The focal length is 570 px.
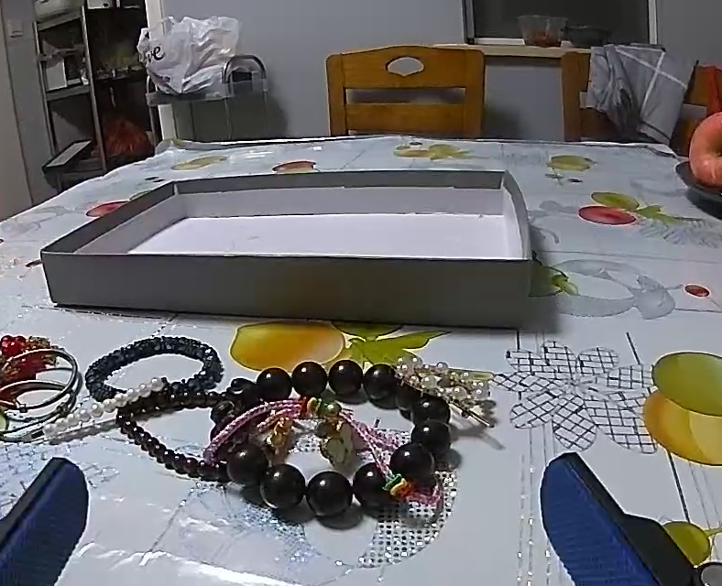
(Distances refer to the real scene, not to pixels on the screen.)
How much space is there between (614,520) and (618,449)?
117 millimetres

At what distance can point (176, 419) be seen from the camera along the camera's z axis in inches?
8.64

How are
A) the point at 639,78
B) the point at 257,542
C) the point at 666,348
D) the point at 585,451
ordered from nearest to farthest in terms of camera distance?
the point at 257,542 < the point at 585,451 < the point at 666,348 < the point at 639,78

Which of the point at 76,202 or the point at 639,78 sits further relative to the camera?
the point at 639,78

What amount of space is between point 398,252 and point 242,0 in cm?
140.9

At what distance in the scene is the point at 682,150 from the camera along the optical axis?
45.31 inches

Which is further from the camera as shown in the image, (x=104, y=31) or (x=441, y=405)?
(x=104, y=31)

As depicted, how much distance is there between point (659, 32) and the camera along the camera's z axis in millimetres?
1252

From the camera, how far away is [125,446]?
0.203m

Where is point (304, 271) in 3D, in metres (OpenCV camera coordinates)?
(-0.028, -0.011, 0.282)

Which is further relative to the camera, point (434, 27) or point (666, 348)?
point (434, 27)

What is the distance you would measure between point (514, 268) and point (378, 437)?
0.357ft

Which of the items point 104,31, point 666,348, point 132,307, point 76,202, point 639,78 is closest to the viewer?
point 666,348

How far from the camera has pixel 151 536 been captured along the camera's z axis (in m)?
0.159

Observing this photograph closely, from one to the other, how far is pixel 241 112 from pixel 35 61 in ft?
5.008

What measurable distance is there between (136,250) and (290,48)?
126.1 cm

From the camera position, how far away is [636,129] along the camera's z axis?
117.6 centimetres

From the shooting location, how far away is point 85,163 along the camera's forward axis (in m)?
2.493

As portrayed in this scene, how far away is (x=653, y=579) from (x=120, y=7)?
297.0 cm

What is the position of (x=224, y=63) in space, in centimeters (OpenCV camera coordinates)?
(-34.4, -59.7, 134.6)

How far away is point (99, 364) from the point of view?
9.96 inches

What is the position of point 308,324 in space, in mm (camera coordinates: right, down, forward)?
(-27, 16, 292)

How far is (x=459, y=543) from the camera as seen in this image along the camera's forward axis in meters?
0.156
